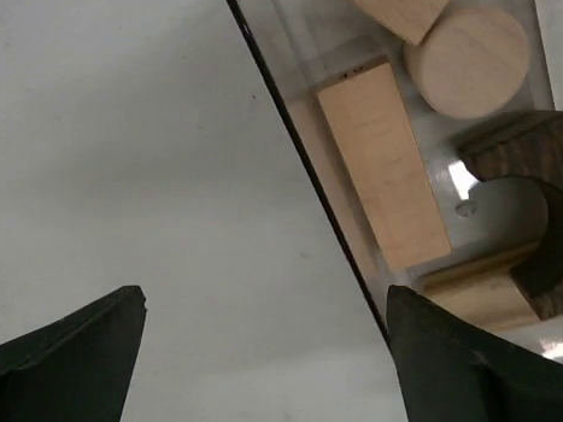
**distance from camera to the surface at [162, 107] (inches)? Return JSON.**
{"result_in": 6.9}

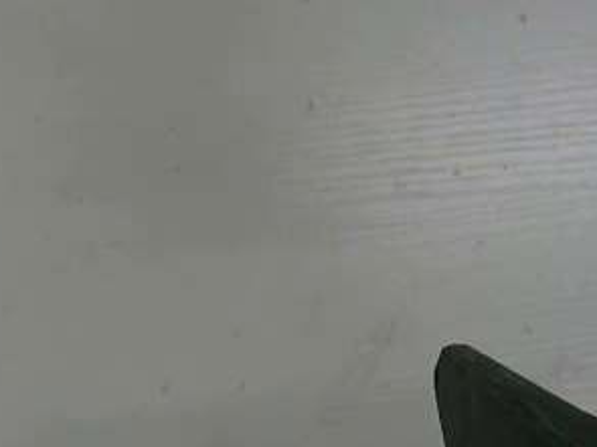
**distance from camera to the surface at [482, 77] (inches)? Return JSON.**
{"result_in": 12.6}

